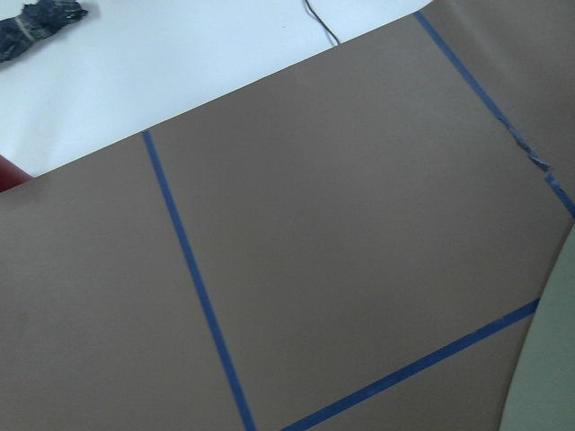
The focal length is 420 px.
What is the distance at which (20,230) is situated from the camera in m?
0.494

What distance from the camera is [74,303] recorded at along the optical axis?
456 mm

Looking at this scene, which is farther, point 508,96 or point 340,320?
point 508,96

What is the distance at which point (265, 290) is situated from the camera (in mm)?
444

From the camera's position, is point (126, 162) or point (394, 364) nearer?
point (394, 364)

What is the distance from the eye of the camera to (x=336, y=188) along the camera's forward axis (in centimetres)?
48.2

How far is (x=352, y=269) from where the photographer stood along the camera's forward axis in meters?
0.445

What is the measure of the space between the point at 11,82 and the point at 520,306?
78.1cm

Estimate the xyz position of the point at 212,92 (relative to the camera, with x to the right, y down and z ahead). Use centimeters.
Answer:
(-11.2, -18.7, 62.0)

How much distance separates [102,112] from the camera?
623 mm

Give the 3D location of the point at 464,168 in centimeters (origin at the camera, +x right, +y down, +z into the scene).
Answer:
(20.1, -5.7, 47.8)

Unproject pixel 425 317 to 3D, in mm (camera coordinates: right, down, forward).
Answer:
(138, 100, 421)

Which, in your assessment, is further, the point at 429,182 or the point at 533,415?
the point at 429,182

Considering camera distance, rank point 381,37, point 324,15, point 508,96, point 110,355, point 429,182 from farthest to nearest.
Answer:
point 324,15
point 381,37
point 508,96
point 429,182
point 110,355

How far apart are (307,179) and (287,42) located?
11.08 inches

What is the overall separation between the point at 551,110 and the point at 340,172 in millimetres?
263

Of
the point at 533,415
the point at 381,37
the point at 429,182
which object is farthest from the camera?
the point at 381,37

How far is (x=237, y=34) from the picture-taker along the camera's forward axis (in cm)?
66.5

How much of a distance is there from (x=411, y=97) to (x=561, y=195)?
0.203 metres

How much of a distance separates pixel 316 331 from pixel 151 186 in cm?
25.9

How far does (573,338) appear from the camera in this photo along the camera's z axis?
0.398 m

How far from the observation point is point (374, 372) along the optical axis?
1.333ft

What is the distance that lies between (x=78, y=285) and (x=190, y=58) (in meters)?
0.384
